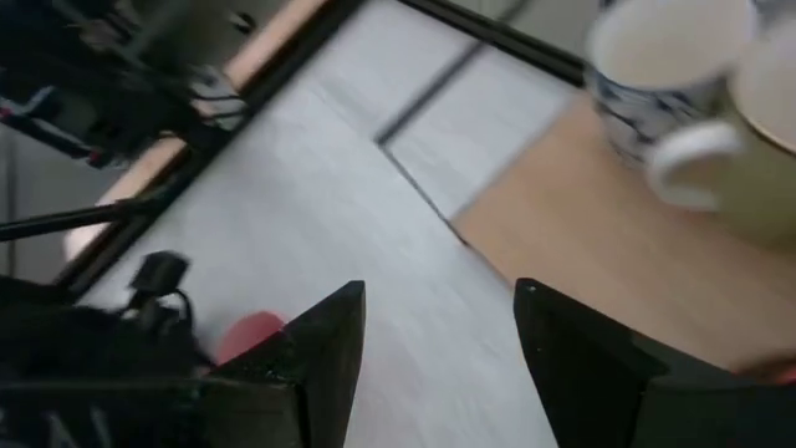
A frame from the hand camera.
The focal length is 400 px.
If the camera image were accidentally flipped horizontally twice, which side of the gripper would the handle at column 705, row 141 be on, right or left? Right.
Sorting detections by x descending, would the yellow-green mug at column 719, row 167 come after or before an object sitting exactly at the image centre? Before.
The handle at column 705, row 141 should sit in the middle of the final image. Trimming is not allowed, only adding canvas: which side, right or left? Right.
